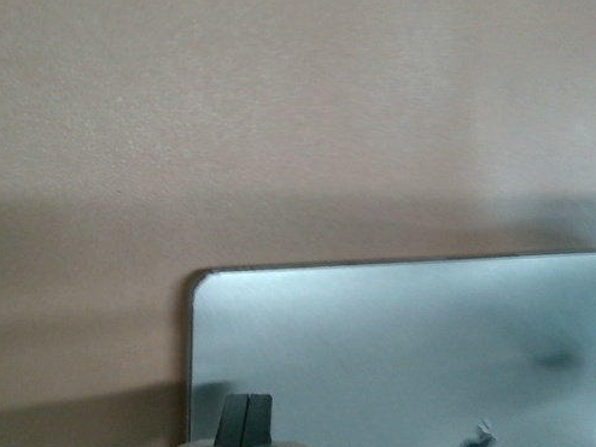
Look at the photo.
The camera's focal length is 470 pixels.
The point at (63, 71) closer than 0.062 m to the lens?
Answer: No
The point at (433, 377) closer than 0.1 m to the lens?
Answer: No
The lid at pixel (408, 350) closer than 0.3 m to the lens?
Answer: Yes
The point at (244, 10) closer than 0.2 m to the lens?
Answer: Yes
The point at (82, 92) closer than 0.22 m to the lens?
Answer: Yes
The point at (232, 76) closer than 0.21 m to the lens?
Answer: Yes
